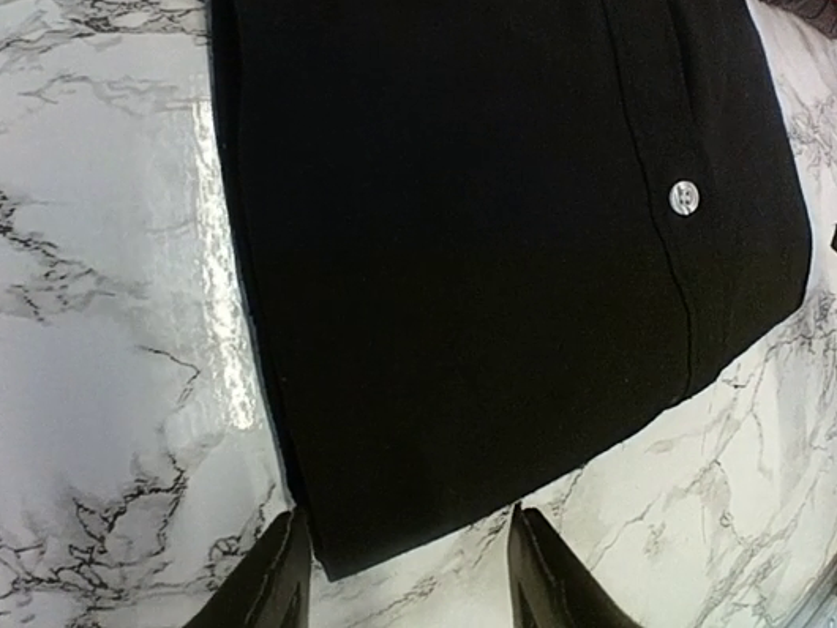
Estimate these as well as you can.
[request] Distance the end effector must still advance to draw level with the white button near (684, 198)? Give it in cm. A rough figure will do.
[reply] 10 centimetres
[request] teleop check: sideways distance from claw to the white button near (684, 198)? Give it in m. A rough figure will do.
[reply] Right 0.09 metres
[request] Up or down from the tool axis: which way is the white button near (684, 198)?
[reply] Up
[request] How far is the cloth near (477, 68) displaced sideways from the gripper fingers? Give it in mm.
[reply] Right 20 millimetres
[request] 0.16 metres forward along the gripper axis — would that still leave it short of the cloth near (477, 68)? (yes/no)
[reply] No
